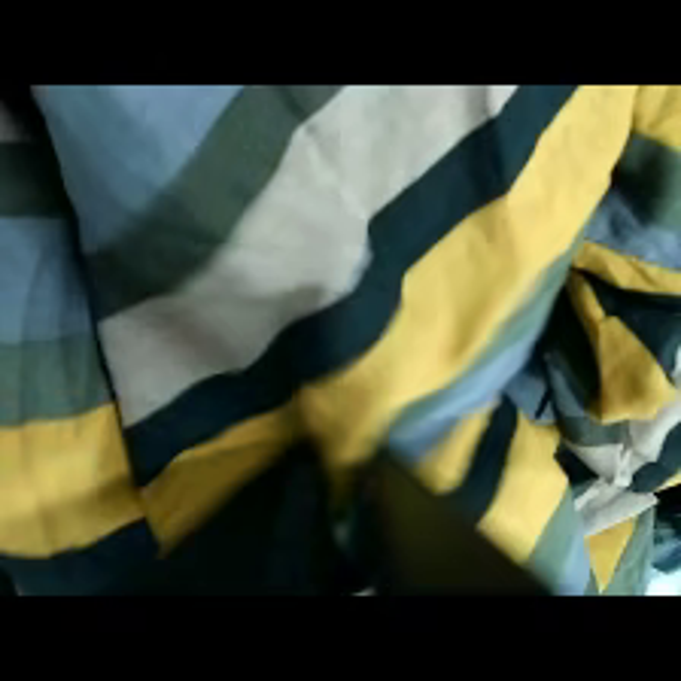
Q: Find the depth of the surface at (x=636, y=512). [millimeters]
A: 279
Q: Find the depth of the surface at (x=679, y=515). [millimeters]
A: 323
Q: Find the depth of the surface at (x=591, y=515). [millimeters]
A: 279
